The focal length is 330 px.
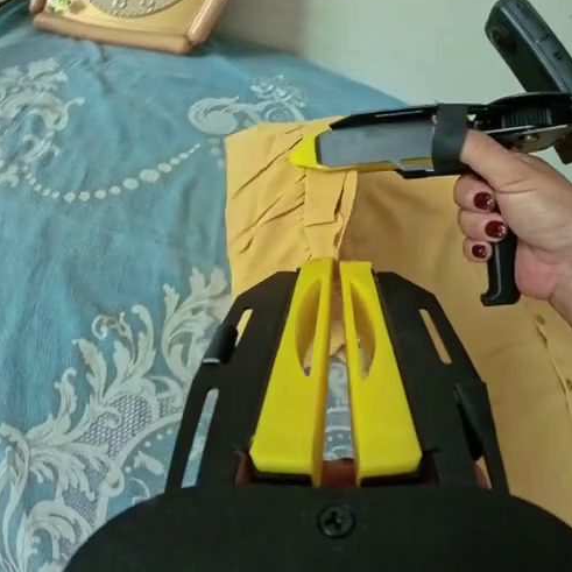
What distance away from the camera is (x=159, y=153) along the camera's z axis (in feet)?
1.098

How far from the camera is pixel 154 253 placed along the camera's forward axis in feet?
0.878

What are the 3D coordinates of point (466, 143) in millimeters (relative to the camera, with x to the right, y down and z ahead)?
(84, -68, 130)

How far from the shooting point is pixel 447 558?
3.8 cm

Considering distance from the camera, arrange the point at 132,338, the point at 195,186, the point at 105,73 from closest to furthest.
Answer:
1. the point at 132,338
2. the point at 195,186
3. the point at 105,73

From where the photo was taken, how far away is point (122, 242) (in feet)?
0.863

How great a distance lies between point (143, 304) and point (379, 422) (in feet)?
0.711

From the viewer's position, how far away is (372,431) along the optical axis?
0.066 metres

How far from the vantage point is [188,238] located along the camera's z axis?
0.941 ft

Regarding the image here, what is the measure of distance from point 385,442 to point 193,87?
51.5 centimetres

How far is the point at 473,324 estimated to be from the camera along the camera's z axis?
1.053ft

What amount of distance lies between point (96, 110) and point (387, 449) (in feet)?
1.515

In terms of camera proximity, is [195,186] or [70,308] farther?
[195,186]

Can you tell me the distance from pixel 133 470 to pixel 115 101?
0.417 metres

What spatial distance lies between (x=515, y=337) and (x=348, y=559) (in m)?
0.389

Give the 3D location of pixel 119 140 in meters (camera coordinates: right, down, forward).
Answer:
(-0.194, -0.160, 0.327)

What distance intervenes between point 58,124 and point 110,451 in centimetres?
35.9

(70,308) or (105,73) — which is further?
(105,73)

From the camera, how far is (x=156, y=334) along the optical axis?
0.759 feet

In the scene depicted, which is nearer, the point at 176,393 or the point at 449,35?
the point at 176,393

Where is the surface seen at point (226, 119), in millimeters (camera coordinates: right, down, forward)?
(-86, -222, 407)

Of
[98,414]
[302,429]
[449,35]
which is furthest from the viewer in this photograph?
[449,35]

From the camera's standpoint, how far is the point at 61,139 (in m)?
0.303
